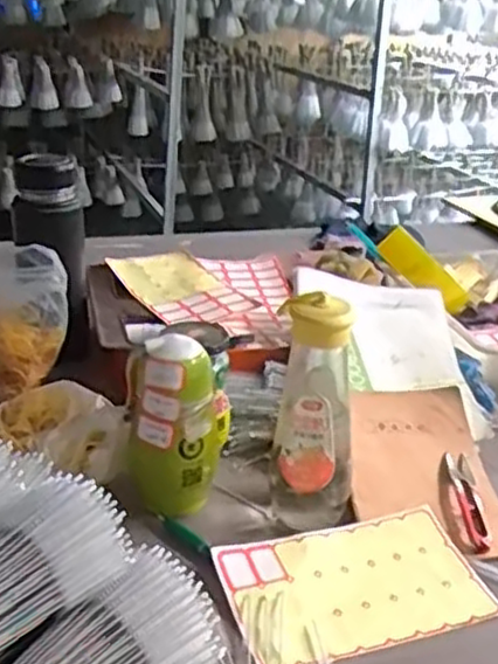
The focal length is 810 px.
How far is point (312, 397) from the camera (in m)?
0.649
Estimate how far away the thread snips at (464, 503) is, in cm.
72.0
